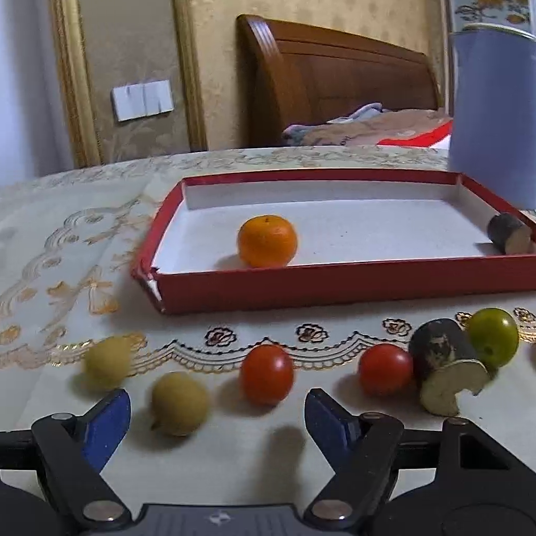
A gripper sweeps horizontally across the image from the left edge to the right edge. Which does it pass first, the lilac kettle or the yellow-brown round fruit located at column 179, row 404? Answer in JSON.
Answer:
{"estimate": "the yellow-brown round fruit"}
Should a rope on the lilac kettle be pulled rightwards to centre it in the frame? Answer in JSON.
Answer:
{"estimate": "no"}
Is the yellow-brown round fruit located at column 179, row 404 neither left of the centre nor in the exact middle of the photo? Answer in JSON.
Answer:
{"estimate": "no"}
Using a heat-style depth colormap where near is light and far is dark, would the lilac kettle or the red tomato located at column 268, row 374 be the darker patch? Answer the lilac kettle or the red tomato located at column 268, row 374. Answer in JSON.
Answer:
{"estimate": "the lilac kettle"}
